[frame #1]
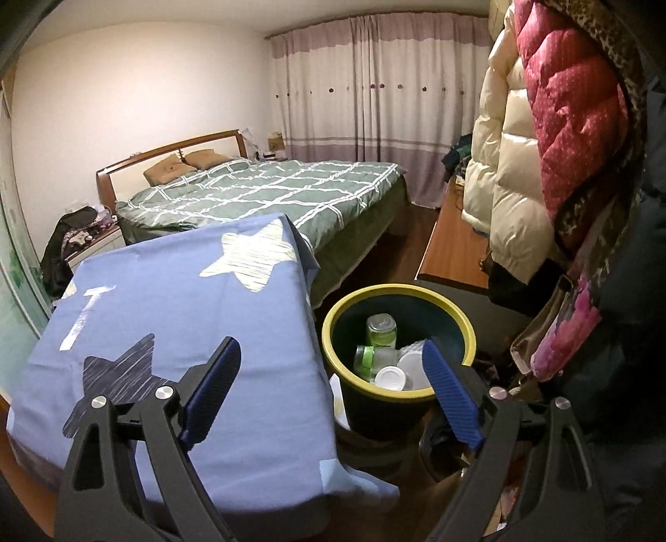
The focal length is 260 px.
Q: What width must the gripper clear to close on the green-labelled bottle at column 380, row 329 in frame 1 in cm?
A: 5.4 cm
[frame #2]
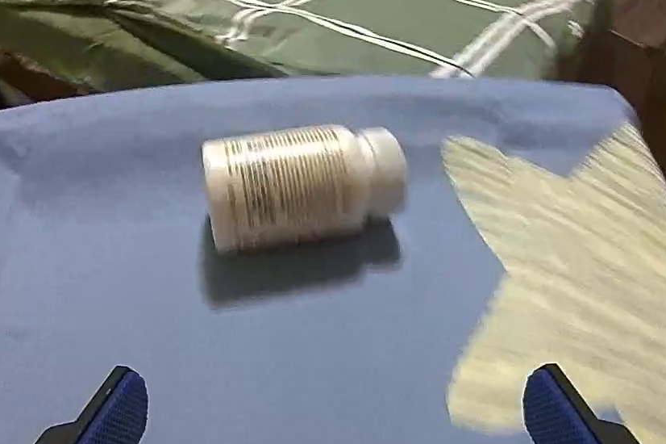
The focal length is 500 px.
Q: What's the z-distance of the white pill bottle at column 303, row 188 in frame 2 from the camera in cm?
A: 19.5 cm
